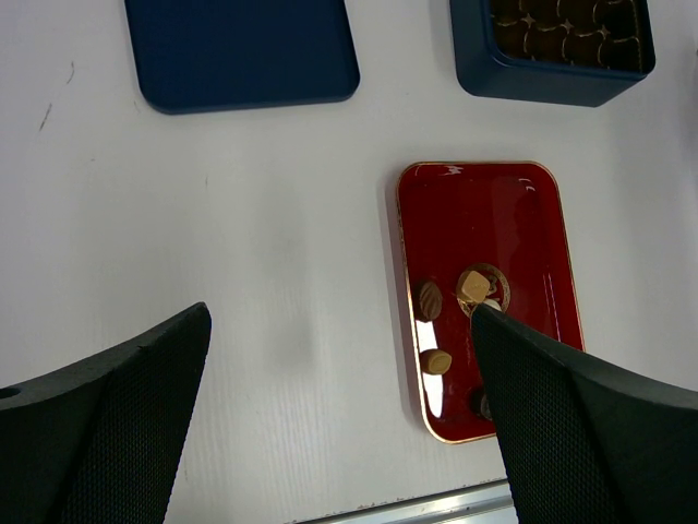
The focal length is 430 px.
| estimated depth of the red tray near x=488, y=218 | 40.3 cm |
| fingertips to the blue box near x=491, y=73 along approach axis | 29.8 cm |
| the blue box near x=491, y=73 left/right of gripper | Right |
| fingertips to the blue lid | 30.7 cm |
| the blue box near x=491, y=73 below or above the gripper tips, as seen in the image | Above |
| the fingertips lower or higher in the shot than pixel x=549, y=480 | Higher |
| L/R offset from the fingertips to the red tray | Right: 13.5 cm |
